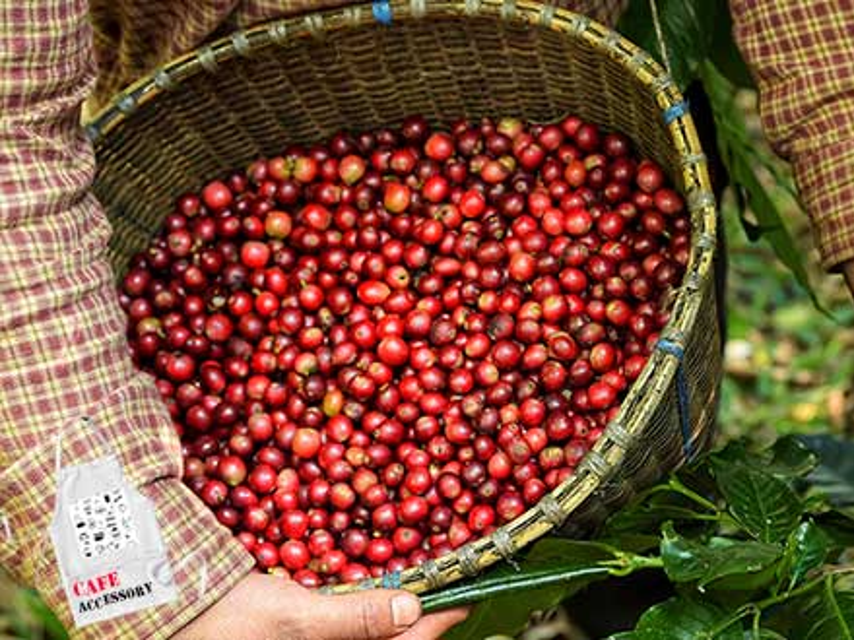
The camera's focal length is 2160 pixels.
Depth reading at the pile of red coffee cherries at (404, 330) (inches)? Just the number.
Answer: 45.0
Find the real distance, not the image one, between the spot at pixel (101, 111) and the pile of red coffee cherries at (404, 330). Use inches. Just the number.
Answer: 7.6
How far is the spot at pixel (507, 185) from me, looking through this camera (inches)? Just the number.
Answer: 45.9
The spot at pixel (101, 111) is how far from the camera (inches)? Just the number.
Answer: 44.0
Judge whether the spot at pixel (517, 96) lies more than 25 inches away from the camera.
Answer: Yes.
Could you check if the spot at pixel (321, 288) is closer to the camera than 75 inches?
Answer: Yes.
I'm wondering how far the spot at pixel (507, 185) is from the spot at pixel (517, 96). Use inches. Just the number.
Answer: 1.9
